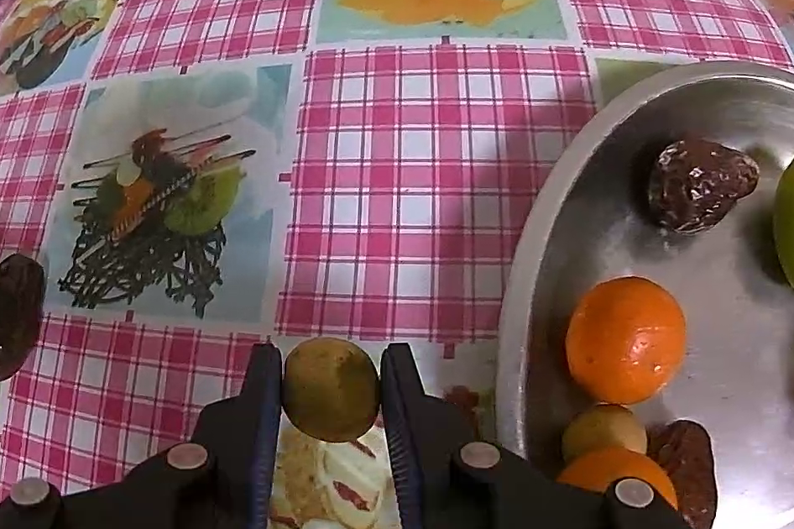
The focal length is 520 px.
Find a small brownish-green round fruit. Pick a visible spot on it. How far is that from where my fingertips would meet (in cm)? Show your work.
Where the fingertips would meet: pixel (328, 368), depth ≈ 12.9 cm
Small brownish-green round fruit: pixel (329, 390), depth ≈ 11.0 cm
Forward = object depth - fingertip depth = 11.0 - 12.9 = -1.9 cm
Right of the fingertips ≈ 0.0 cm
Down from the fingertips ≈ 0.0 cm
Distance = √(forward² + right² + down²) = √((-1.9)² + 0.0² + 0.0²) = 1.9 cm
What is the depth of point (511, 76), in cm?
19.9
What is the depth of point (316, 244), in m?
0.194
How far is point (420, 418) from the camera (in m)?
0.088
